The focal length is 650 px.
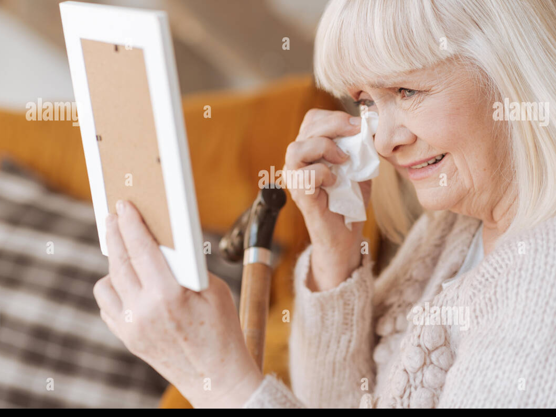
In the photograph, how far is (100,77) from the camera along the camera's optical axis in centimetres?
66

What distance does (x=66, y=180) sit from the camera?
201 centimetres

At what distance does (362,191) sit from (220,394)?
1.52ft

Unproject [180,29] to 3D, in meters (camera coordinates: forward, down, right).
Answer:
(2.34, -0.64, -0.35)

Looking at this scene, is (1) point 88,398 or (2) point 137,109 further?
(1) point 88,398

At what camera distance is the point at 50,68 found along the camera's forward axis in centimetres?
259

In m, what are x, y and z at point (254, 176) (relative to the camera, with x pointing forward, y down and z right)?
(1.83, -0.09, -0.07)

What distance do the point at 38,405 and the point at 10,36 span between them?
58.6 inches

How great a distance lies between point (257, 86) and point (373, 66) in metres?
1.72

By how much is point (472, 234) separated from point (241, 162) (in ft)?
3.04

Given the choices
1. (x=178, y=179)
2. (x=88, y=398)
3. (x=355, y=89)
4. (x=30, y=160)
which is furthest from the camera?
(x=30, y=160)

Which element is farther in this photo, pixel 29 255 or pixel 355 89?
pixel 29 255

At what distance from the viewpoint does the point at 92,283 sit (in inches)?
71.8

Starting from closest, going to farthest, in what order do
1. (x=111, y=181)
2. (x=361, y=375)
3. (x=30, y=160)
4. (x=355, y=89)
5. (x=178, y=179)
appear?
(x=178, y=179), (x=111, y=181), (x=355, y=89), (x=361, y=375), (x=30, y=160)

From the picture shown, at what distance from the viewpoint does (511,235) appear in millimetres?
785

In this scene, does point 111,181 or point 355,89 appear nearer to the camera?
point 111,181

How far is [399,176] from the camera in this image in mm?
1138

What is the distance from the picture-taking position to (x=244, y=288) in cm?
90

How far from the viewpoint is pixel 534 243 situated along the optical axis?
2.34 feet

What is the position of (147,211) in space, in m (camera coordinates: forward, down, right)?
(0.68, 0.00, -0.13)

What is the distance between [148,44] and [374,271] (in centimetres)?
112

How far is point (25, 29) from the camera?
2519 millimetres

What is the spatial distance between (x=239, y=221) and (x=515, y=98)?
0.43 meters
